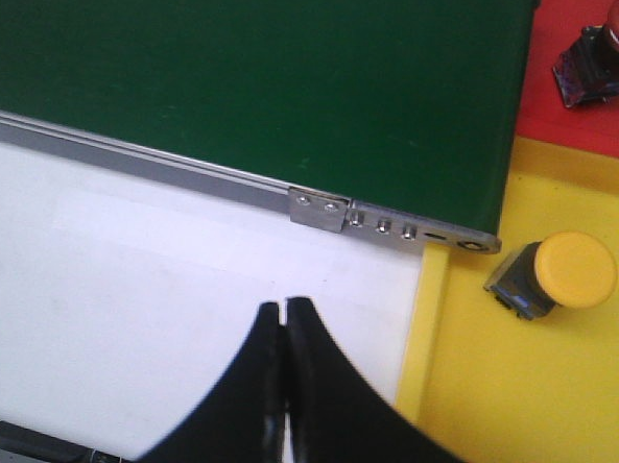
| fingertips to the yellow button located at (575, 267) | 19 cm |
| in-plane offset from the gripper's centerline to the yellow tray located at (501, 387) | Right by 13 cm; down by 14 cm |
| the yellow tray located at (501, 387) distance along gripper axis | 15 cm |
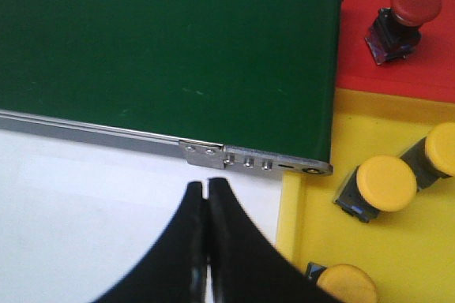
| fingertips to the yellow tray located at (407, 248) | 27 cm |
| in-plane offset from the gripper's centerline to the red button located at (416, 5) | Right by 16 cm; up by 4 cm |
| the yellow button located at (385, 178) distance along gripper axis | 13 cm |
